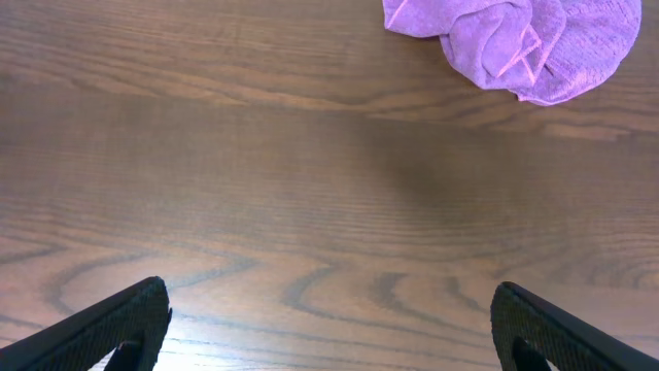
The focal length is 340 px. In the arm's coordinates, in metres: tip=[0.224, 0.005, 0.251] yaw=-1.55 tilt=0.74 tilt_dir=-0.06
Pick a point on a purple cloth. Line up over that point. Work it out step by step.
Purple cloth: at (539, 47)
Where the gripper would land: (308, 295)
Gap right in the picture ≈ 0.271 m
Gap up in the picture ≈ 0.285 m
Picture right, in the arm's axes = (cos(yaw), sin(yaw)) = (cos(-1.55), sin(-1.55)) = (0.021, -1.000)
Picture up, in the arm's axes = (-sin(yaw), cos(yaw)) = (1.000, 0.021)
Move = gap right · picture right + gap up · picture up = 0.271 · (0.021, -1.000) + 0.285 · (1.000, 0.021) = (0.291, -0.265) m
New position = tip + move = (0.224, 0.005) + (0.291, -0.265) = (0.515, -0.260) m
Distance to move = √(0.291² + (-0.265)²) = 0.394 m
Lined up before moving (within 0.02 m)? 0.394 ≥ 0.02, so no
